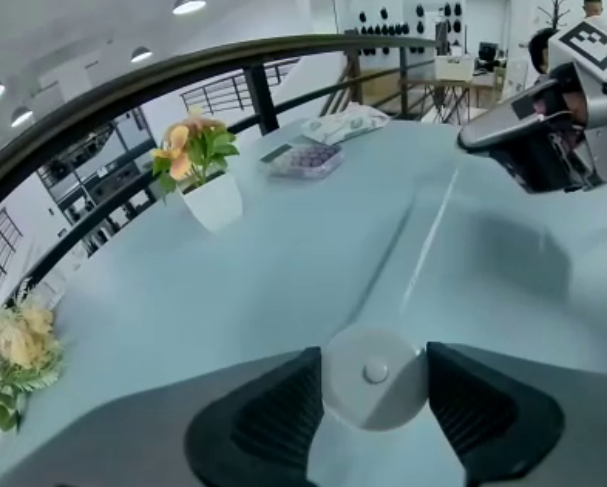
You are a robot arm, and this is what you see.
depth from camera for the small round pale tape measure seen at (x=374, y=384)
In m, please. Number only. 0.088
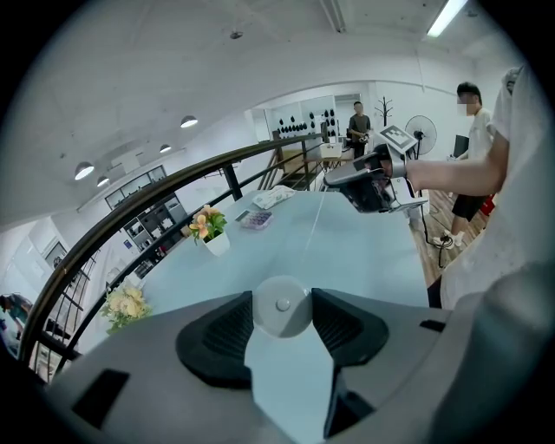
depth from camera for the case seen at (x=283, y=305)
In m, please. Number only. 0.088
